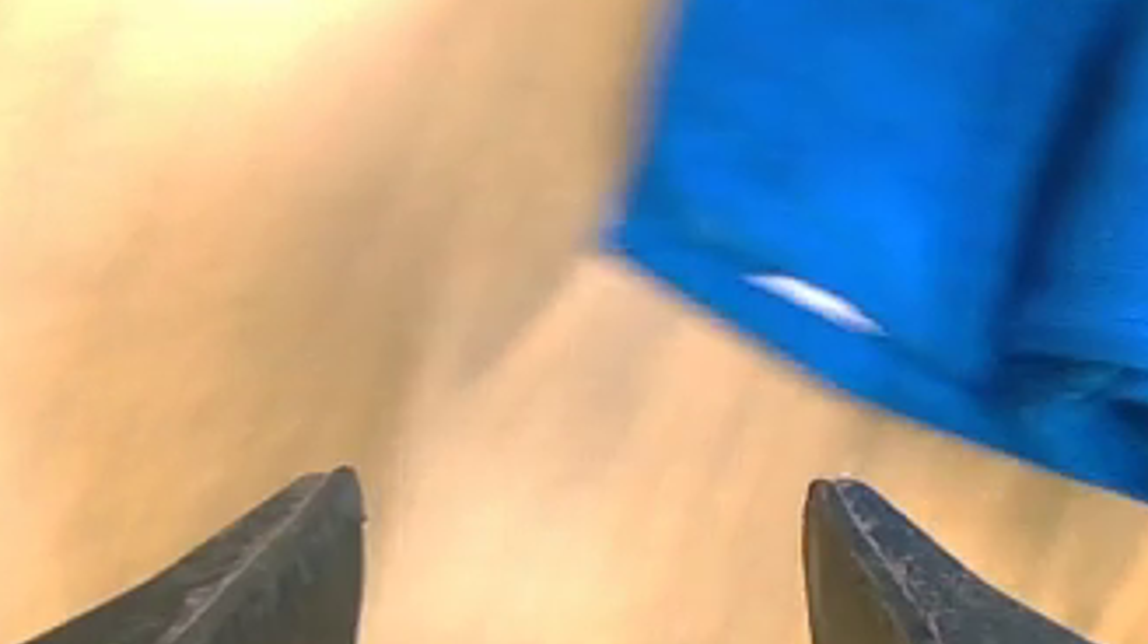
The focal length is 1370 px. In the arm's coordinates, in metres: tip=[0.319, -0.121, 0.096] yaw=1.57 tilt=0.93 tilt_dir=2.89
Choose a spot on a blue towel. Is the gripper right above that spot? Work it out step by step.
Blue towel: pixel (1051, 166)
Where the gripper would land: (438, 450)
Offset right in the picture: about 0.113 m
Offset up in the picture: about 0.050 m
Picture right, in the arm's axes = (cos(yaw), sin(yaw)) = (cos(1.57), sin(1.57)) = (0.001, 1.000)
Picture up, in the arm's axes = (-sin(yaw), cos(yaw)) = (-1.000, 0.001)
Move = offset right * picture right + offset up * picture up = 0.113 * (0.001, 1.000) + 0.050 * (-1.000, 0.001) = (-0.050, 0.113) m
New position = tip + move = (0.319, -0.121) + (-0.050, 0.113) = (0.269, -0.008) m
Length of the move = sqrt((-0.050)^2 + 0.113^2) = 0.124 m
Lined up (within 0.02 m)? 0.124 >= 0.02, so no
